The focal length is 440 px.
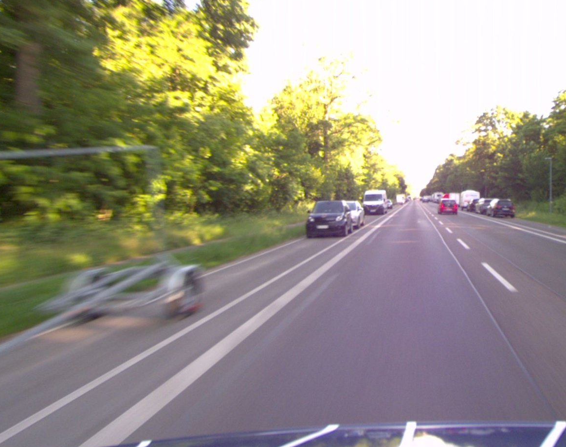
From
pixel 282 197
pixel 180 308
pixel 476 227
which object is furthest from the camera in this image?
pixel 282 197

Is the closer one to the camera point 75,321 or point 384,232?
point 75,321

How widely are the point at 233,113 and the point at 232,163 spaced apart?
23.3ft

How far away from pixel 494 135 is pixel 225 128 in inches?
2198

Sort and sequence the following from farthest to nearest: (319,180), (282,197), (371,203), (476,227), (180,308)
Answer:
(319,180), (371,203), (282,197), (476,227), (180,308)

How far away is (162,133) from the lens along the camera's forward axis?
64.9 feet

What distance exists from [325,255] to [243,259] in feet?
7.94

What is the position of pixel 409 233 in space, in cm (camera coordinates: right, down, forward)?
(560, 48, 1922)

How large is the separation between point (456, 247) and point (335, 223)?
19.1 ft

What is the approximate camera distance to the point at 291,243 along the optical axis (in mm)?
17936

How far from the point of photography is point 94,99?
725 inches

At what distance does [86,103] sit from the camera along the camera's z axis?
18.1m

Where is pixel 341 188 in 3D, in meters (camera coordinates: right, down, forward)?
(7.82, -4.59, 58.77)

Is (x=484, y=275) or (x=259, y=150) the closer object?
(x=484, y=275)

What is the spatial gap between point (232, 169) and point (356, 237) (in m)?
10.2

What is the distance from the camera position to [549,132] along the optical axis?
2014 inches

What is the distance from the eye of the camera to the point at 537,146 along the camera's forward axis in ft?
155

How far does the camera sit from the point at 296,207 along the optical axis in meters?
37.0

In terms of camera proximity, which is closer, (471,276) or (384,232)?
(471,276)

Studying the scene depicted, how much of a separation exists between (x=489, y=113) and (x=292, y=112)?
37830 millimetres

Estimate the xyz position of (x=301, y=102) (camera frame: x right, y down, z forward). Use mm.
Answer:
(2172, -13430, 50191)

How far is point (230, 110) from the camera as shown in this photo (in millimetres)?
31802

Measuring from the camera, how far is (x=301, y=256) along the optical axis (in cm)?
1364
